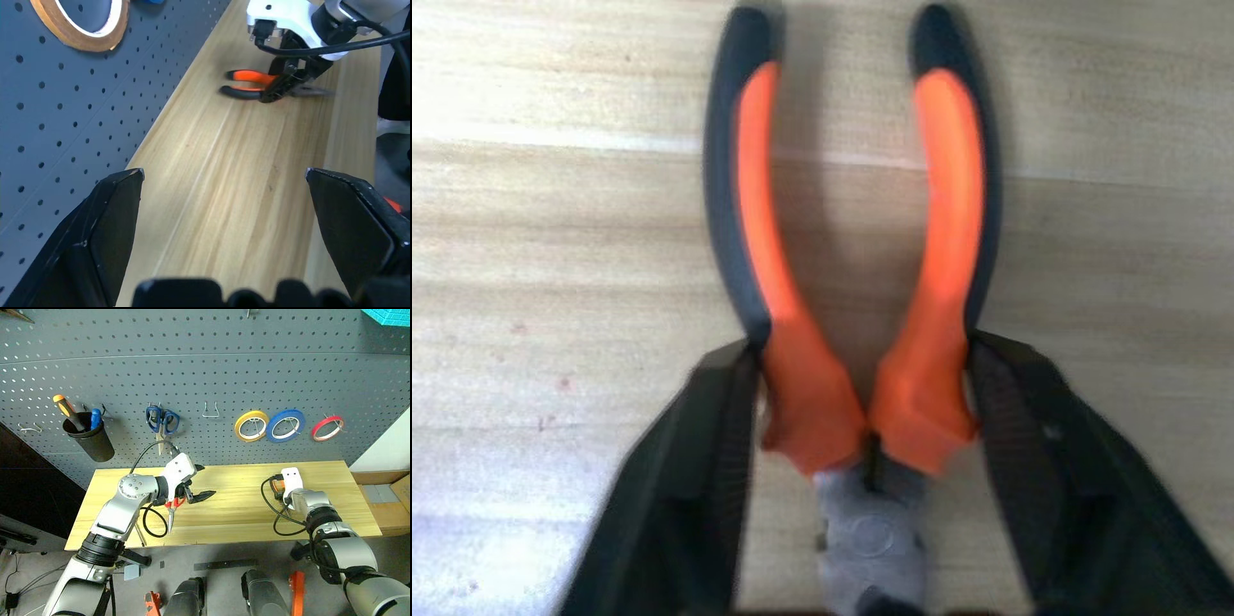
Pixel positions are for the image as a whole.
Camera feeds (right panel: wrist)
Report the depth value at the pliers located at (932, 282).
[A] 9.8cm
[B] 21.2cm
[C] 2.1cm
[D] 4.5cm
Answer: [A]
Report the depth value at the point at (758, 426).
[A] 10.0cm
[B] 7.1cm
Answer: [A]
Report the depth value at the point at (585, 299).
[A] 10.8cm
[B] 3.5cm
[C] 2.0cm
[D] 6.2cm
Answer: [A]
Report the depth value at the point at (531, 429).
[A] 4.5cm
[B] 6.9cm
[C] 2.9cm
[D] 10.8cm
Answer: [D]
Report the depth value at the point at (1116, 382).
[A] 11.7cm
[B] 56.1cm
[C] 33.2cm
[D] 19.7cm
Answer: [A]
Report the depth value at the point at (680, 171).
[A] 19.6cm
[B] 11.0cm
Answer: [B]
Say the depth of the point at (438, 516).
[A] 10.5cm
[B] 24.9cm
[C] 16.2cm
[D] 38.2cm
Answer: [A]
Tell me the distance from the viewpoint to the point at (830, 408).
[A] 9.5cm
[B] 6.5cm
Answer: [A]
